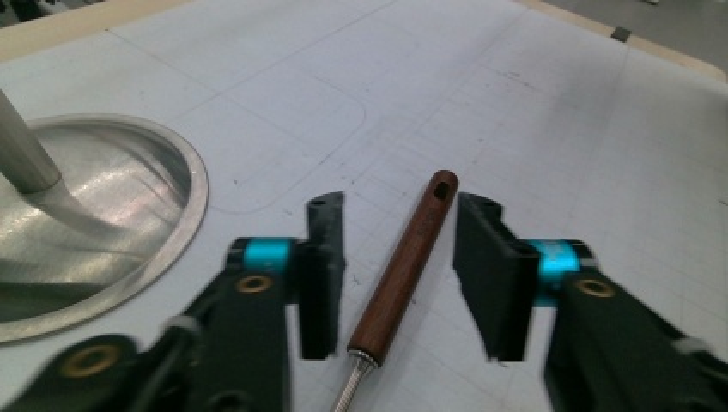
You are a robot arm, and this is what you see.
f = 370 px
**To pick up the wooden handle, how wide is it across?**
To fit around the wooden handle, the fingers should spread 0.016 m.

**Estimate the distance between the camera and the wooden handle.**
In camera coordinates, the wooden handle has a depth of 0.185 m.

